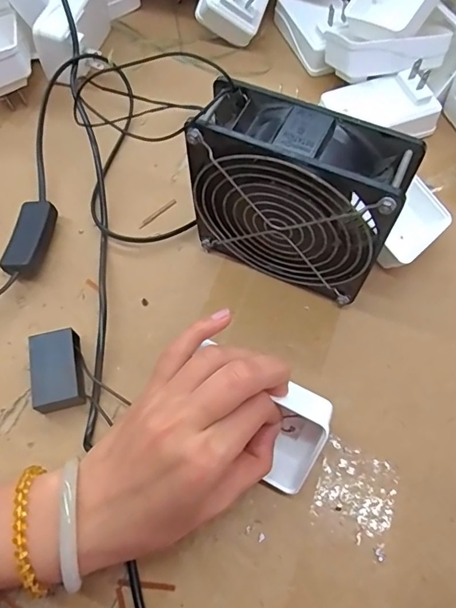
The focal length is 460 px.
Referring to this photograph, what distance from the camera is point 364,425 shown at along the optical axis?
0.940ft

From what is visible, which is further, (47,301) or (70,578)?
(47,301)

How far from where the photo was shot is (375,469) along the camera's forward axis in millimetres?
276

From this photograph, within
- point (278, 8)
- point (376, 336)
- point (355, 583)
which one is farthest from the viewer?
point (278, 8)

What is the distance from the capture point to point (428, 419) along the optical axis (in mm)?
290

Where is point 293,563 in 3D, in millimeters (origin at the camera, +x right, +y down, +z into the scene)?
(36, 145, 256)

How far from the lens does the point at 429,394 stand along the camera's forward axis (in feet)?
0.972

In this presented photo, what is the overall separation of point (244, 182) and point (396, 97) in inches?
7.63

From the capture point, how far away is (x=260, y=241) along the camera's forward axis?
29.7 cm

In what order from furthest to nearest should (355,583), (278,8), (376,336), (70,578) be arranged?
1. (278,8)
2. (376,336)
3. (355,583)
4. (70,578)

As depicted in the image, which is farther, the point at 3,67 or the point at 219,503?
the point at 3,67

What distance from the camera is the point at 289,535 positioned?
26.2 cm

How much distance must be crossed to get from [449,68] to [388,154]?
0.697 ft

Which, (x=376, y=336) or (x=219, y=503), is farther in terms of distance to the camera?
(x=376, y=336)

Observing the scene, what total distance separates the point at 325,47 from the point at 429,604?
1.344ft

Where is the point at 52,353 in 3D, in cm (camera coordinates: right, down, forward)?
(-11.2, 3.2, 29.2)

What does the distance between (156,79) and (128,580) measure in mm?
411

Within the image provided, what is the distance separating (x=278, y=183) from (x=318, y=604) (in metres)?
0.227

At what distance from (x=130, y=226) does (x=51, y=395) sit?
142mm

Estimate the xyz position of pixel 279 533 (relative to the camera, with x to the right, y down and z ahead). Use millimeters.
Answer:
(29, 132, 263)

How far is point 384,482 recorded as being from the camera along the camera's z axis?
272mm

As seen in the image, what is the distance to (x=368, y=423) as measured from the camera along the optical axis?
287 mm

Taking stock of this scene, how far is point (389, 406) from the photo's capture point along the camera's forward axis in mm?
293
